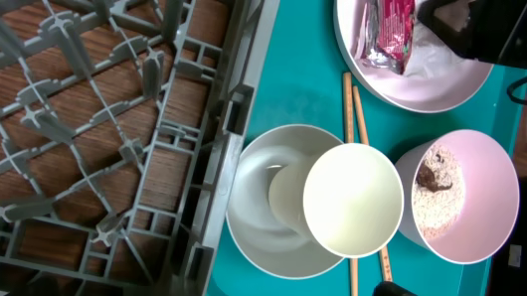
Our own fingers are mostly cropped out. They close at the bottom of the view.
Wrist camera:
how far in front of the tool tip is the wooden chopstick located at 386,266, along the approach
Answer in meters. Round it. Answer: The wooden chopstick located at 386,266: 0.18 meters.
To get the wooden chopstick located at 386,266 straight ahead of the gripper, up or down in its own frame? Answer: It's down in the gripper's frame.
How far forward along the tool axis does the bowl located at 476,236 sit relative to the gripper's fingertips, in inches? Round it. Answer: Approx. 7 inches.
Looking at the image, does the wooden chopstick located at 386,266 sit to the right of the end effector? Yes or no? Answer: Yes.
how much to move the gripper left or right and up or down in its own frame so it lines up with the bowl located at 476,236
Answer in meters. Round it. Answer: You'd move 0.25 meters to the right and 0.11 meters down.
